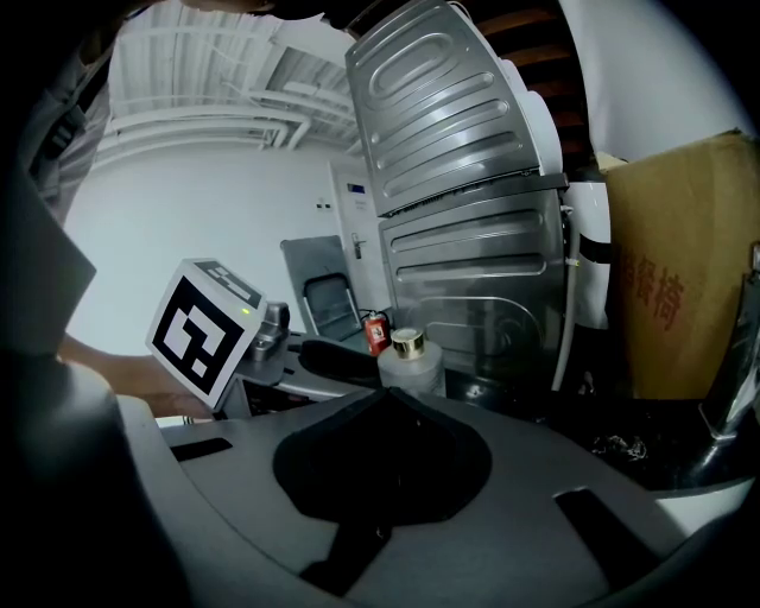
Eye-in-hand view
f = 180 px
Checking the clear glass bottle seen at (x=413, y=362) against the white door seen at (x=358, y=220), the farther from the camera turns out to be the white door.
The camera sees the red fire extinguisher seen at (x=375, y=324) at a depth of 95.7 cm.
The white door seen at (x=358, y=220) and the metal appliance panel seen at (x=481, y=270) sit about 213.5 cm from each other.
